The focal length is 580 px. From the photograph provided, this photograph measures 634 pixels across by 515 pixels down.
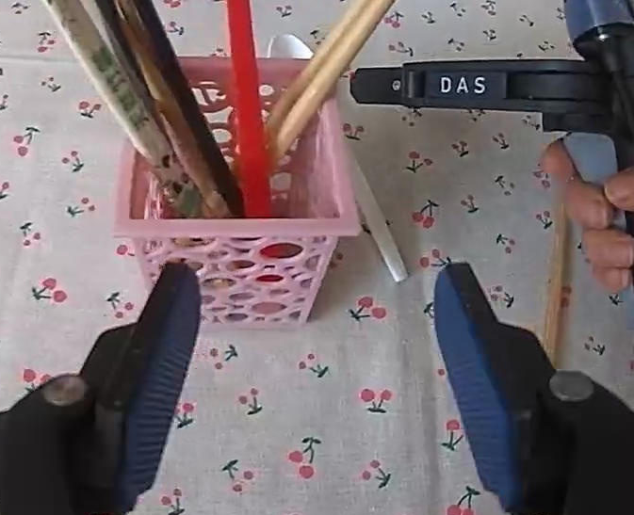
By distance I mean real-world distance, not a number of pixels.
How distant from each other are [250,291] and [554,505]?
0.165 metres

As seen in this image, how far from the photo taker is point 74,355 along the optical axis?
243 mm

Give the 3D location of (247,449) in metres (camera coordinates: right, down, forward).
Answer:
(-0.029, 0.084, 0.239)

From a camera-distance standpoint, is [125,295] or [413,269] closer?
[125,295]

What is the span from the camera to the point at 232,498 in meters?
0.228

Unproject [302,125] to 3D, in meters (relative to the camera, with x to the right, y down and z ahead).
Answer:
(-0.005, -0.047, 0.205)

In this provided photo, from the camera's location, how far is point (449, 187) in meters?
0.318

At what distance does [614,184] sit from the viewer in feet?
0.657

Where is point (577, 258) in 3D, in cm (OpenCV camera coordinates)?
(14.8, 0.6, 30.8)

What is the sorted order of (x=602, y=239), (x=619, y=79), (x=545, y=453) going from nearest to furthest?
(x=545, y=453)
(x=619, y=79)
(x=602, y=239)

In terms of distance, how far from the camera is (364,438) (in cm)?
24.9

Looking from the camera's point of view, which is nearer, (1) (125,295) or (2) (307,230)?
(2) (307,230)

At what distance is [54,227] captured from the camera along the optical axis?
26.8 centimetres

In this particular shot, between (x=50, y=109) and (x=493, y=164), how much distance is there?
0.259m

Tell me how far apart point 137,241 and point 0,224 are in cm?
13.2

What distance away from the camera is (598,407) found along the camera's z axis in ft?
0.264

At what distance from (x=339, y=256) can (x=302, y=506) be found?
0.403ft

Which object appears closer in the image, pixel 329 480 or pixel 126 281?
pixel 329 480

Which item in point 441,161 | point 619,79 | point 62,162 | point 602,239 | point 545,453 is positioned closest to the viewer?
point 545,453

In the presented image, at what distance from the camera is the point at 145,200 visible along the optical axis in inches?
7.34

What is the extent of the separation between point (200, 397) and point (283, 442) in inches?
1.58

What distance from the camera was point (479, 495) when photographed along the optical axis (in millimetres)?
242

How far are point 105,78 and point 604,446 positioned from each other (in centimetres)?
15.6
